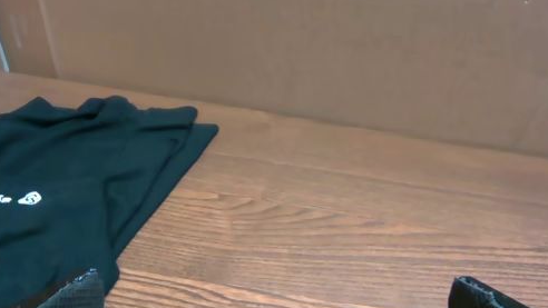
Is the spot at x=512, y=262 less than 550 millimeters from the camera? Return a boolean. True
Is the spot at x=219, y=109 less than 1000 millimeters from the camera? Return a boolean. True
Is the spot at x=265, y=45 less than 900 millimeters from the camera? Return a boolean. True
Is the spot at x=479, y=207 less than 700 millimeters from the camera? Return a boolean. True
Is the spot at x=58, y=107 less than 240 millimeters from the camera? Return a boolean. False
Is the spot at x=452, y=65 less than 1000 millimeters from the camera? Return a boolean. True
